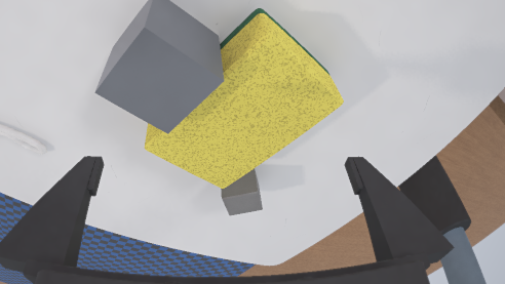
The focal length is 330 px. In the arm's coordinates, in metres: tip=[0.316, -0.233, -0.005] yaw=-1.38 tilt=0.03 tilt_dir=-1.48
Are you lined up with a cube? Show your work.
Cube: at (162, 65)
Spot straight below the gripper: (219, 80)
Offset right in the image ~ -0.028 m
Offset up in the image ~ 0.019 m
Image right, in the arm's axes = (cos(yaw), sin(yaw)) = (cos(-1.38), sin(-1.38)) = (0.190, -0.982)
Image up, in the arm's axes = (-sin(yaw), cos(yaw)) = (0.982, 0.190)
Move = offset right * image right + offset up * image up = -0.028 * (0.190, -0.982) + 0.019 * (0.982, 0.190) = (0.013, 0.031) m
New position = tip + move = (0.316, -0.233) + (0.013, 0.031) = (0.329, -0.202) m
Distance to move = sqrt(0.013**2 + 0.031**2) = 0.034 m
Lined up (within 0.02 m)? 0.034 >= 0.02, so no
